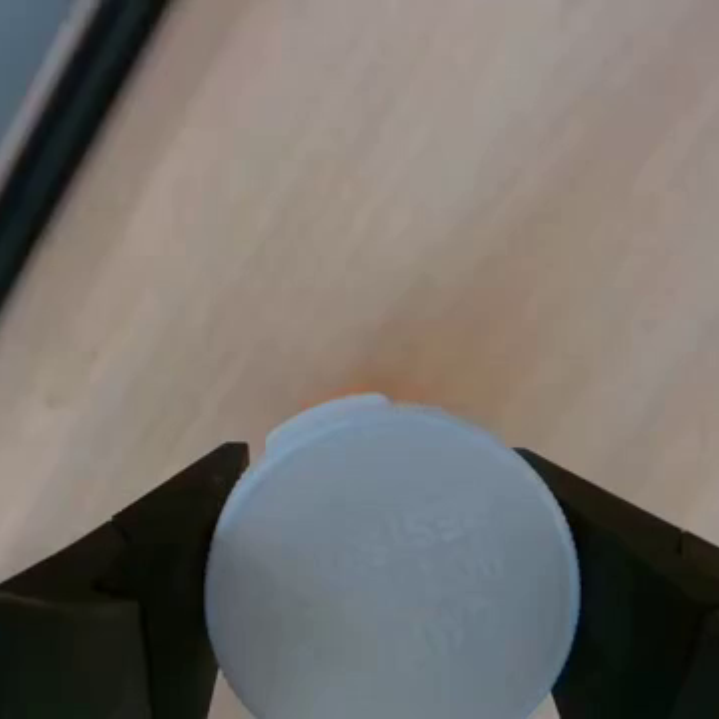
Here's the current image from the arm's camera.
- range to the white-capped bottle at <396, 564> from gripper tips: 36 mm
